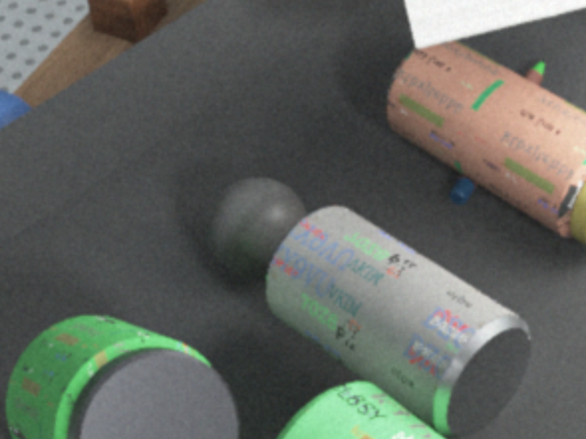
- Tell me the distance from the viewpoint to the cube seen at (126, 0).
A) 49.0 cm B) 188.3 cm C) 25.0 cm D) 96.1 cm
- D)
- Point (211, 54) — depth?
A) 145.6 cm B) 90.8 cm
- B)
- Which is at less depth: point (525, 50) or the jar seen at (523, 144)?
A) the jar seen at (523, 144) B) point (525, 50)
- A)
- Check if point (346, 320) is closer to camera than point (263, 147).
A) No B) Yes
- B)
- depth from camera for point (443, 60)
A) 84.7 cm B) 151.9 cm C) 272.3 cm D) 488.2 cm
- A)
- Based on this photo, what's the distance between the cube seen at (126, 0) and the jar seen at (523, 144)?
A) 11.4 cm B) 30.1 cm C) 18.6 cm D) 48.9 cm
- B)
